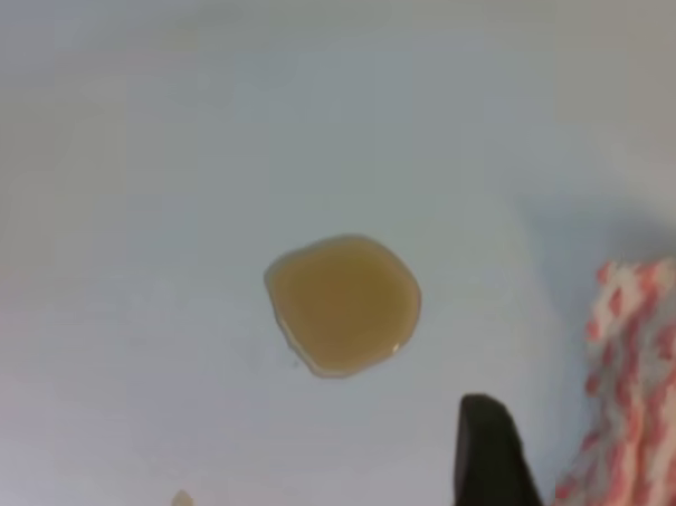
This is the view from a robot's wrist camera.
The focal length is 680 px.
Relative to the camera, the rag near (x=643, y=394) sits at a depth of 22.6 cm.
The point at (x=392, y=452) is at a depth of 25.0 cm.
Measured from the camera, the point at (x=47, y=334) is 28.2 cm away.
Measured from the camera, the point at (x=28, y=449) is 27.3 cm away.
